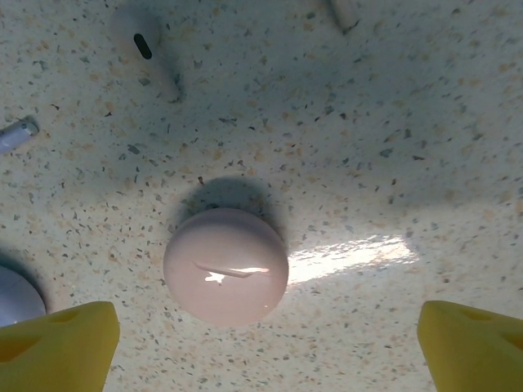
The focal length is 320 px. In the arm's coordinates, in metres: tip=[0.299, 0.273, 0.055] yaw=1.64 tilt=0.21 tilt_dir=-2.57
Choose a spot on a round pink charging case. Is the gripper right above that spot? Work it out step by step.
Round pink charging case: pixel (226, 265)
Spot straight below the gripper: (274, 270)
Error right in the picture ~ -0.017 m
Error up in the picture ~ 0.003 m
Picture right, in the arm's axes = (cos(yaw), sin(yaw)) = (cos(1.64), sin(1.64)) = (-0.069, 0.998)
Picture up, in the arm's axes = (-sin(yaw), cos(yaw)) = (-0.998, -0.069)
Move = error right * picture right + error up * picture up = -0.017 * (-0.069, 0.998) + 0.003 * (-0.998, -0.069) = (-0.002, -0.017) m
Goal = tip + move = (0.299, 0.273) + (-0.002, -0.017) = (0.297, 0.256) m
Length of the move = sqrt((-0.002)**2 + (-0.017)**2) = 0.017 m
Lined up (within 0.02 m)? 0.017 < 0.02, so yes
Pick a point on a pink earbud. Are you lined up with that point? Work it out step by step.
Pink earbud: pixel (145, 45)
Spot straight below the gripper: (274, 270)
Error right in the picture ~ -0.042 m
Error up in the picture ~ 0.079 m
Picture right, in the arm's axes = (cos(yaw), sin(yaw)) = (cos(1.64), sin(1.64)) = (-0.069, 0.998)
Picture up, in the arm's axes = (-sin(yaw), cos(yaw)) = (-0.998, -0.069)
Move = error right * picture right + error up * picture up = -0.042 * (-0.069, 0.998) + 0.079 * (-0.998, -0.069) = (-0.076, -0.047) m
Goal = tip + move = (0.299, 0.273) + (-0.076, -0.047) = (0.223, 0.226) m
Length of the move = sqrt((-0.076)**2 + (-0.047)**2) = 0.089 m
Lined up (within 0.02 m)? 0.089 >= 0.02, so no
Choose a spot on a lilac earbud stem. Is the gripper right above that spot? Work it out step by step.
Lilac earbud stem: pixel (16, 135)
Spot straight below the gripper: (274, 270)
Error right in the picture ~ -0.103 m
Error up in the picture ~ 0.050 m
Picture right, in the arm's axes = (cos(yaw), sin(yaw)) = (cos(1.64), sin(1.64)) = (-0.069, 0.998)
Picture up, in the arm's axes = (-sin(yaw), cos(yaw)) = (-0.998, -0.069)
Move = error right * picture right + error up * picture up = -0.103 * (-0.069, 0.998) + 0.050 * (-0.998, -0.069) = (-0.043, -0.106) m
Goal = tip + move = (0.299, 0.273) + (-0.043, -0.106) = (0.256, 0.167) m
Length of the move = sqrt((-0.043)**2 + (-0.106)**2) = 0.114 m
Lined up (within 0.02 m)? 0.114 >= 0.02, so no
